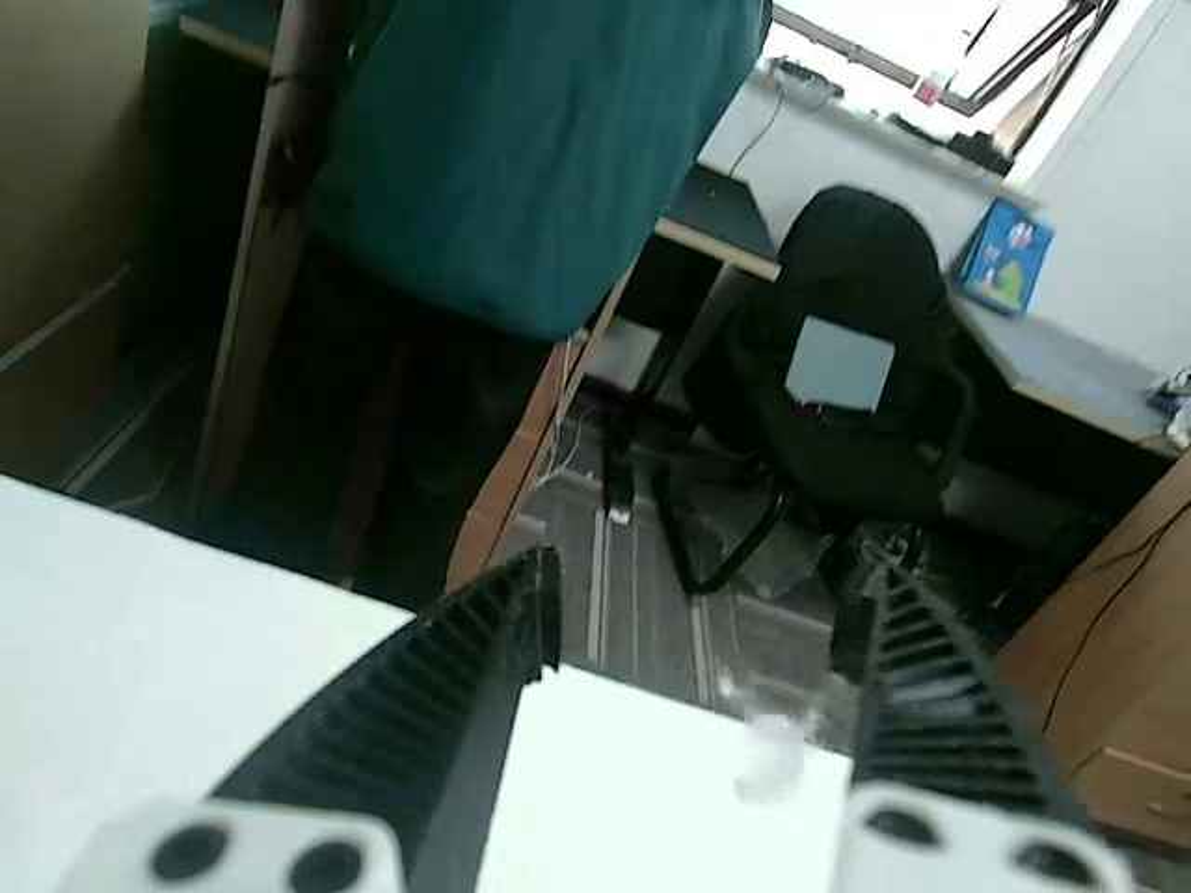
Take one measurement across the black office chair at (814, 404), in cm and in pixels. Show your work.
Physical size ≈ 77.0 cm
Opposite edges: (693, 366), (961, 451)
Apparent size = √((961 − 693)² + (451 − 366)²) = 281 px
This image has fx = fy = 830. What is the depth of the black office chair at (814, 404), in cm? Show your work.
Distance from the camera = focal length × physical size ÷ apparent size = 830 × 77.0 ÷ 281 = 227.4 cm
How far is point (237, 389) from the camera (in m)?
1.471
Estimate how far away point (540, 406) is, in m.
1.462
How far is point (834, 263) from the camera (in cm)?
227.6
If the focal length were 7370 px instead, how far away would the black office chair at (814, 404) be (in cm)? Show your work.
Distance from the camera = focal length × physical size ÷ apparent size = 7370 × 77.0 ÷ 281 = 2019.5 cm
